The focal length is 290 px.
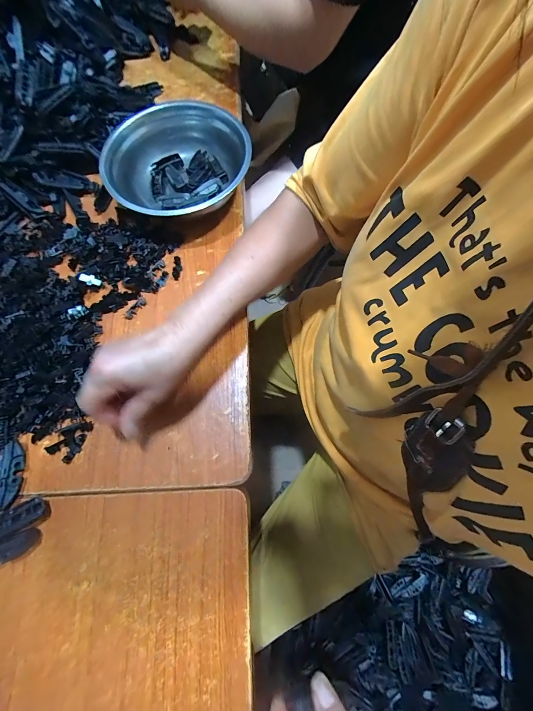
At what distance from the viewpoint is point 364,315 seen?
0.266 m

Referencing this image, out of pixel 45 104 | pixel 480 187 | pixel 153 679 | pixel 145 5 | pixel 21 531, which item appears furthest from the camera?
pixel 145 5

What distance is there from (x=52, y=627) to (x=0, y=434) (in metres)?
0.207

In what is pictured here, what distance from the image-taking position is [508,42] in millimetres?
141

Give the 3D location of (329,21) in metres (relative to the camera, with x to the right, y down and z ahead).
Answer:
(0.085, -0.451, 0.394)

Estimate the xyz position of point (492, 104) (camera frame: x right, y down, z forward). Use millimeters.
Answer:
(120, -133, 155)

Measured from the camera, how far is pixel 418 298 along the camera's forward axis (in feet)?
0.744

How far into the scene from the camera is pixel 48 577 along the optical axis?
0.308 metres

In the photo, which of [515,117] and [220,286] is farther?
[220,286]

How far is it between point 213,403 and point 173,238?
251 millimetres

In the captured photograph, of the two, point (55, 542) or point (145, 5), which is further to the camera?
point (145, 5)

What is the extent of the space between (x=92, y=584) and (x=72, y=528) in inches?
2.35

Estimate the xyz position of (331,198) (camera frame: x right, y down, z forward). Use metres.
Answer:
(0.064, -0.153, 0.286)

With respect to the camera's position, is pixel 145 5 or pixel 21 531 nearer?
pixel 21 531

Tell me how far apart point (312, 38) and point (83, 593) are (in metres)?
0.744

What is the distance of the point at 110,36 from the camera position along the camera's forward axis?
522mm

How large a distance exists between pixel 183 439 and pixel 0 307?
30.7 cm

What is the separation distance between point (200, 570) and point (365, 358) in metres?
0.273

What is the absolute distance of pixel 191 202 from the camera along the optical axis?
0.431 m

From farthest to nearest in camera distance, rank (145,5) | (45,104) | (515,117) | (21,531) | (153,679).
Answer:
1. (145,5)
2. (45,104)
3. (21,531)
4. (153,679)
5. (515,117)

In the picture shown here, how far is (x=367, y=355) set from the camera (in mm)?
262

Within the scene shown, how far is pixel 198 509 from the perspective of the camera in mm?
320

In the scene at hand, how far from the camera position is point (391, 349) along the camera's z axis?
0.246m
